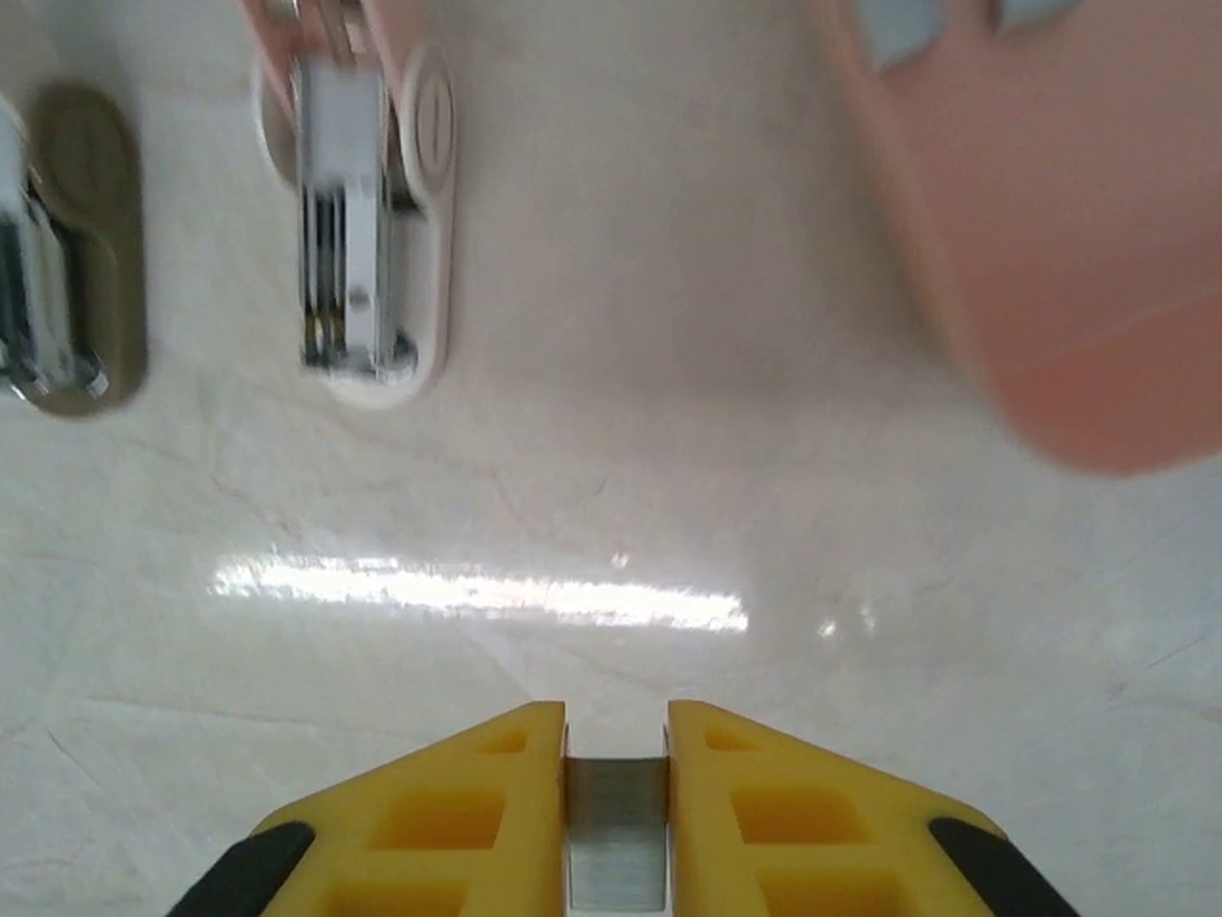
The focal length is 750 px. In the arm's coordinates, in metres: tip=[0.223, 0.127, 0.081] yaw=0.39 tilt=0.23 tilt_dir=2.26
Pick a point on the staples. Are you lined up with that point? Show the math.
Staples: at (615, 841)
Spot straight below the gripper: (614, 744)
Gap right in the image ~ 0.000 m
Gap up in the image ~ -0.012 m
Image right, in the arm's axes = (cos(yaw), sin(yaw)) = (cos(0.39), sin(0.39)) = (0.925, 0.380)
Image up, in the arm's axes = (-sin(yaw), cos(yaw)) = (-0.380, 0.925)
Move = gap right * image right + gap up * image up = 0.000 * (0.925, 0.380) + (-0.012) * (-0.380, 0.925) = (0.005, -0.011) m
Goal = tip + move = (0.223, 0.127) + (0.005, -0.011) = (0.228, 0.116) m
Length of the move = sqrt(0.005**2 + (-0.011)**2) = 0.012 m
Lined up (within 0.02 m)? 0.012 < 0.02, so yes
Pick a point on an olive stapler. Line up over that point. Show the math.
Olive stapler: at (67, 268)
Spot straight below the gripper: (614, 744)
Gap right in the image ~ -0.108 m
Gap up in the image ~ 0.060 m
Image right, in the arm's axes = (cos(yaw), sin(yaw)) = (cos(0.39), sin(0.39)) = (0.925, 0.380)
Image up, in the arm's axes = (-sin(yaw), cos(yaw)) = (-0.380, 0.925)
Move = gap right * image right + gap up * image up = -0.108 * (0.925, 0.380) + 0.060 * (-0.380, 0.925) = (-0.123, 0.014) m
Goal = tip + move = (0.223, 0.127) + (-0.123, 0.014) = (0.100, 0.141) m
Length of the move = sqrt((-0.123)**2 + 0.014**2) = 0.124 m
Already lined up (within 0.02 m)? 0.124 >= 0.02, so no
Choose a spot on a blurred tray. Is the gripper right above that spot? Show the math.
Blurred tray: at (1032, 230)
Spot straight below the gripper: (614, 744)
Gap right in the image ~ 0.074 m
Gap up in the image ~ 0.064 m
Image right, in the arm's axes = (cos(yaw), sin(yaw)) = (cos(0.39), sin(0.39)) = (0.925, 0.380)
Image up, in the arm's axes = (-sin(yaw), cos(yaw)) = (-0.380, 0.925)
Move = gap right * image right + gap up * image up = 0.074 * (0.925, 0.380) + 0.064 * (-0.380, 0.925) = (0.044, 0.087) m
Goal = tip + move = (0.223, 0.127) + (0.044, 0.087) = (0.267, 0.214) m
Length of the move = sqrt(0.044**2 + 0.087**2) = 0.097 m
Lined up (within 0.02 m)? 0.097 >= 0.02, so no
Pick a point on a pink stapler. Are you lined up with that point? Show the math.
Pink stapler: at (354, 230)
Spot straight below the gripper: (614, 744)
Gap right in the image ~ -0.048 m
Gap up in the image ~ 0.065 m
Image right, in the arm's axes = (cos(yaw), sin(yaw)) = (cos(0.39), sin(0.39)) = (0.925, 0.380)
Image up, in the arm's axes = (-sin(yaw), cos(yaw)) = (-0.380, 0.925)
Move = gap right * image right + gap up * image up = -0.048 * (0.925, 0.380) + 0.065 * (-0.380, 0.925) = (-0.069, 0.042) m
Goal = tip + move = (0.223, 0.127) + (-0.069, 0.042) = (0.154, 0.169) m
Length of the move = sqrt((-0.069)**2 + 0.042**2) = 0.081 m
Lined up (within 0.02 m)? 0.081 >= 0.02, so no
